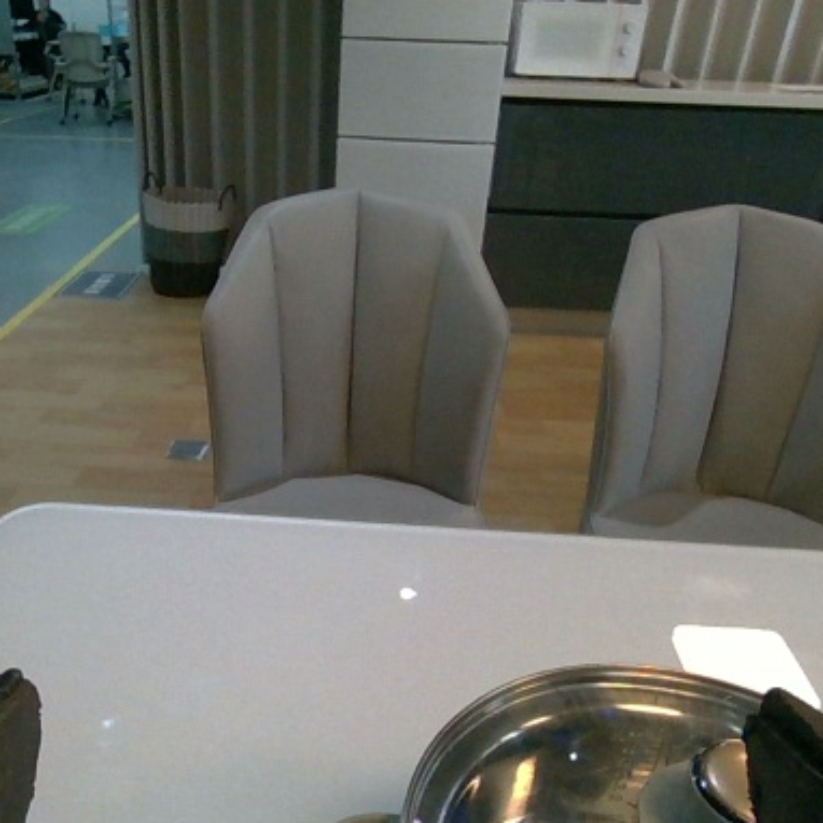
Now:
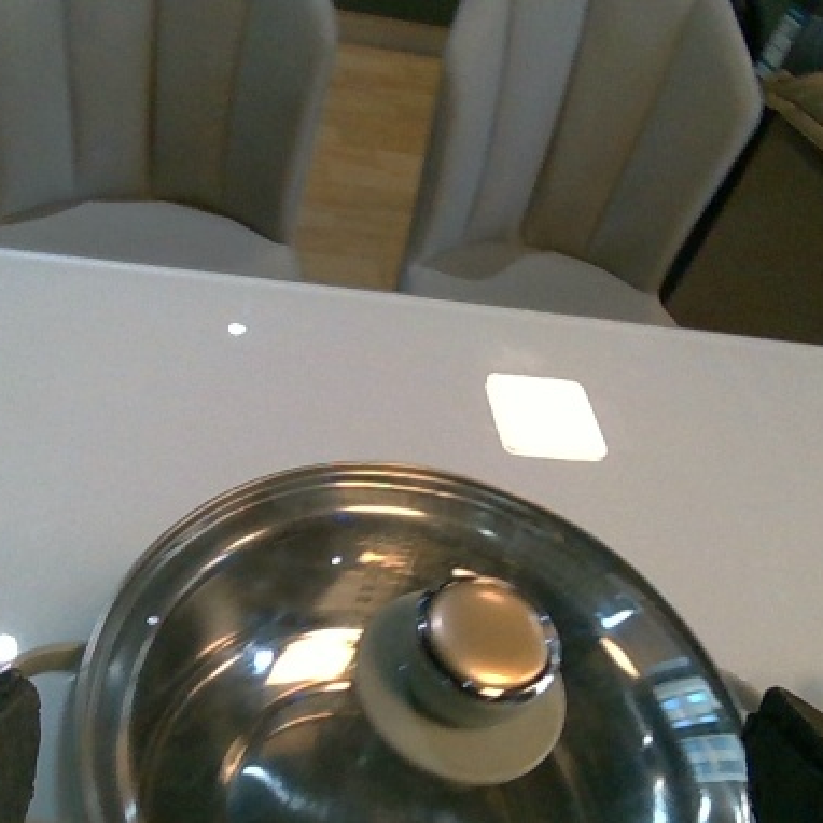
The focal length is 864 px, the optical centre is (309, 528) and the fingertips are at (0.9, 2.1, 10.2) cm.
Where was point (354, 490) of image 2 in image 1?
[608, 689]
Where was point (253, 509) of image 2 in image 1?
[520, 708]
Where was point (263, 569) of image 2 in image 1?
[534, 764]
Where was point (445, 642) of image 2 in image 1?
[724, 793]
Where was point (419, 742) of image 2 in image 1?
out of view
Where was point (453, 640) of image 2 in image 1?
[730, 793]
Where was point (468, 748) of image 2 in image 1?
out of view
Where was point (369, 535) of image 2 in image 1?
[624, 734]
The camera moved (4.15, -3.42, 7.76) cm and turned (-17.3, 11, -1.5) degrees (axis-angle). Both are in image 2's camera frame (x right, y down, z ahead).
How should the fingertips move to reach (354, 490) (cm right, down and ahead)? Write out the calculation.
In image 1: (608, 689)
Lens distortion: small
With the camera's turn undone = (608, 689) rotated by (17.3, -11, 1.5) degrees = (428, 429)
Disparity in x = 428 - 354 = 74 px
Pixels from centre = 428 - 309 = 119 px
Depth = (focal length · move right - pixels from centre · move ahead) / disparity = (864 · 4.15 - 119 · 7.76) / 74 = (3585.6 - 923.44) / 74 = 2662.16 / 74 = 36.0 cm
Right of the camera = (x - centre x) · depth / focal length = (354 - 309) · 36.0 / 864 = 1.9 cm
Down from the camera = (y - centre y) · depth / focal length = (490 - 528) · 36.0 / 864 = -1.6 cm
From the fingertips = (right, down, depth) - fingertips = (1.9, -1.6, 36.0) - (0.9, 2.1, 10.2) = (1.0, -3.7, 25.8) cm
Between the fingers? no
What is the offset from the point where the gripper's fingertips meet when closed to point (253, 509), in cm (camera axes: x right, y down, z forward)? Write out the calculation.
In image 1: (520, 708)
Lens distortion: small
With the camera's turn undone = (520, 708) rotated by (17.3, -11, 1.5) degrees = (346, 445)
Disparity in x = 346 - 253 = 93 px
Pixels from centre = 346 - 309 = 37 px
Depth = (focal length · move right - pixels from centre · move ahead) / disparity = (864 · 4.15 - 37 · 7.76) / 93 = (3585.6 - 287.12) / 93 = 3298.48 / 93 = 35.5 cm
Right of the camera = (x - centre x) · depth / focal length = (253 - 309) · 35.5 / 864 = -2.3 cm
Down from the camera = (y - centre y) · depth / focal length = (509 - 528) · 35.5 / 864 = -0.8 cm
From the fingertips = (right, down, depth) - fingertips = (-2.3, -0.8, 35.5) - (0.9, 2.1, 10.2) = (-3.2, -2.9, 25.3) cm
Between the fingers? no
